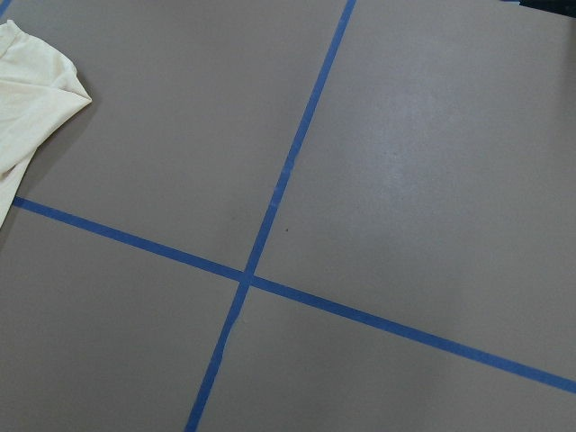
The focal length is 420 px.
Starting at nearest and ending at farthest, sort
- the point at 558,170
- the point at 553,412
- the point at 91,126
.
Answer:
the point at 553,412 < the point at 558,170 < the point at 91,126

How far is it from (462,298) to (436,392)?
8.7 cm

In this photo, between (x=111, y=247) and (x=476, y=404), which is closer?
(x=476, y=404)

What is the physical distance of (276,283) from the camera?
39.2 centimetres

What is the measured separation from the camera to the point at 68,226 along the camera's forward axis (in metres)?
0.415

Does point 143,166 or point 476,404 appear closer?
point 476,404

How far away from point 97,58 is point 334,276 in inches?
14.38

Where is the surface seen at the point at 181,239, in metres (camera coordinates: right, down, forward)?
(-0.106, 0.025, 0.408)

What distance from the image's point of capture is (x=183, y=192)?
0.423 meters

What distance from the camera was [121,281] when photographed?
15.60 inches

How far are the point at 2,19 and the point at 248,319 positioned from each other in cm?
47.0

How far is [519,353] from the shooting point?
0.369m

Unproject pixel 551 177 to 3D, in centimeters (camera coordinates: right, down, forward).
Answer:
(26.4, -3.7, 41.9)

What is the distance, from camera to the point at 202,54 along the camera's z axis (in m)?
0.474

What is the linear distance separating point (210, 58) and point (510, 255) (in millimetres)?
378

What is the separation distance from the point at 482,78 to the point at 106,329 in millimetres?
464

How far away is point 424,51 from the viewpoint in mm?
468

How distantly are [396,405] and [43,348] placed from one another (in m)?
0.320

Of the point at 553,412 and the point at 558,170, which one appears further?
the point at 558,170

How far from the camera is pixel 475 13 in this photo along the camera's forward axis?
1.584 feet

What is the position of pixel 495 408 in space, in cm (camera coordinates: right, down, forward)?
(17.7, 16.6, 35.6)

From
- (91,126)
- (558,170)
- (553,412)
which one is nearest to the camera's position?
(553,412)

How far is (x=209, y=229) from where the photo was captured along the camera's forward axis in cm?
41.0
